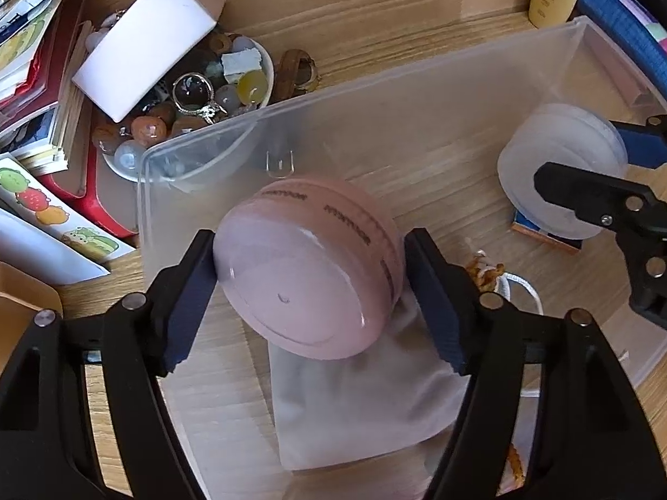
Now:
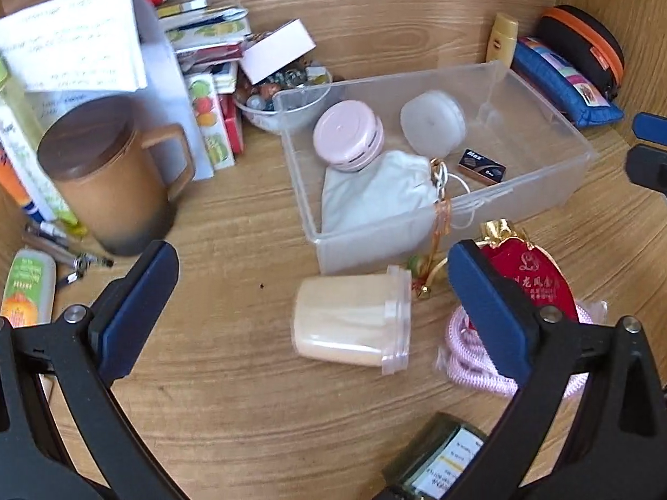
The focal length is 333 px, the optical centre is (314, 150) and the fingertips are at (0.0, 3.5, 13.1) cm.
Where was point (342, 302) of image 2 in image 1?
out of view
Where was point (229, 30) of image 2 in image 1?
[14, 53]
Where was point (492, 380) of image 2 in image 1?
out of view
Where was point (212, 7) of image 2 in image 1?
out of view
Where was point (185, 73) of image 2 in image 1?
out of view
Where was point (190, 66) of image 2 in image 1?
out of view
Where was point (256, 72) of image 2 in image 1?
[114, 101]
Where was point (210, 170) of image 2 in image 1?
[100, 268]
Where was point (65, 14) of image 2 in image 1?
out of view
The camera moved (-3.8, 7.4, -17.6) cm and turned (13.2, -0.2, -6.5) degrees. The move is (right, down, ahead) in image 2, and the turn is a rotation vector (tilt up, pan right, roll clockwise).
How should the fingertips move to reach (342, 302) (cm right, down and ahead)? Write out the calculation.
Same point in image 1: out of view, so can't triangulate
Depth by eye ≈ 17.1 cm
Right of the camera ≈ 1.6 cm
Down from the camera ≈ 8.4 cm
From the fingertips = (right, down, depth) − fingertips = (1.6, 8.4, 17.1) − (0.0, 3.5, 13.1) = (1.6, 4.9, 4.0) cm
Is that point where the fingertips would close? no
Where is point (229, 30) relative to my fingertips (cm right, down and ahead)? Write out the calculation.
Same point in image 1: (14, 53)
Lens distortion: too large to triangulate
Depth by eye ≈ 26.9 cm
Right of the camera ≈ -7.3 cm
Down from the camera ≈ -10.4 cm
From the fingertips = (right, down, depth) − fingertips = (-7.3, -10.4, 26.9) − (0.0, 3.5, 13.1) = (-7.3, -13.9, 13.8) cm
Is that point where the fingertips would close? no
